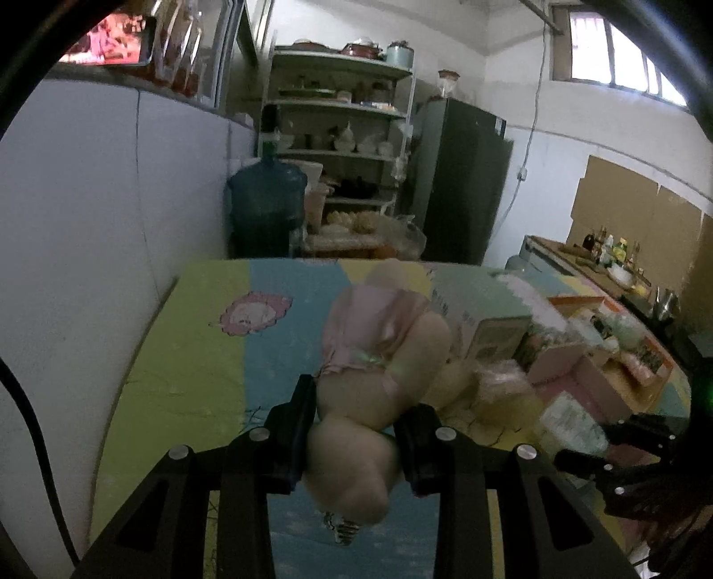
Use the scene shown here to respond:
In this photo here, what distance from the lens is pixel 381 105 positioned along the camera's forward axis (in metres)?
1.524

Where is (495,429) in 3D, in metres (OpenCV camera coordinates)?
(0.112, 0.094, 0.180)

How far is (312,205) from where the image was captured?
1.250m

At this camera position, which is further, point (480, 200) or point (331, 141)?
point (480, 200)

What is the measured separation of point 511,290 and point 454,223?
1862 mm

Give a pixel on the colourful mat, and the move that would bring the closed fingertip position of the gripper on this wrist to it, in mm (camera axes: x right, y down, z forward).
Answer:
[187, 356], offset (-148, 7, 79)

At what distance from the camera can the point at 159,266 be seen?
0.289 metres

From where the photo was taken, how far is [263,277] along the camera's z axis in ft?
1.103

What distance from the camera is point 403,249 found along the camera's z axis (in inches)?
42.15

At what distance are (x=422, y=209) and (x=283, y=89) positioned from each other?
1291 mm

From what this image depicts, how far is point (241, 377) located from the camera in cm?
20.2

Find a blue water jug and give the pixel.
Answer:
(268,205)

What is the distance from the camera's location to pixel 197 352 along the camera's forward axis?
21.6 centimetres

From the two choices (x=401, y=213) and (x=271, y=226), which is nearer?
(x=271, y=226)

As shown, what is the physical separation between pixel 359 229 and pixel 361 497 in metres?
1.211

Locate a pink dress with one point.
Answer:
(379, 356)

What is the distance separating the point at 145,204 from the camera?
0.233 metres

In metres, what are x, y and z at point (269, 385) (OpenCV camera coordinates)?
(-0.065, 0.059, 0.200)

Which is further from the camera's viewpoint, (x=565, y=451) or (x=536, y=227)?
(x=536, y=227)

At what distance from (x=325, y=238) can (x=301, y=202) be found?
174 millimetres
